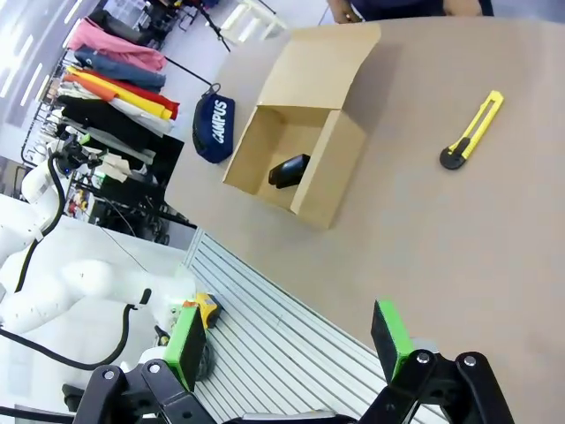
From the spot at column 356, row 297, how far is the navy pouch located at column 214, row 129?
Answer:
about 574 millimetres
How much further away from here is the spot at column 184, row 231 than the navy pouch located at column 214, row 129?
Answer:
about 2064 millimetres
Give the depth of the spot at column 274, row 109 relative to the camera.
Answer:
about 640 millimetres
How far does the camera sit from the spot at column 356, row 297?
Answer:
about 471 millimetres
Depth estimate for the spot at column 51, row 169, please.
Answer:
about 827 millimetres
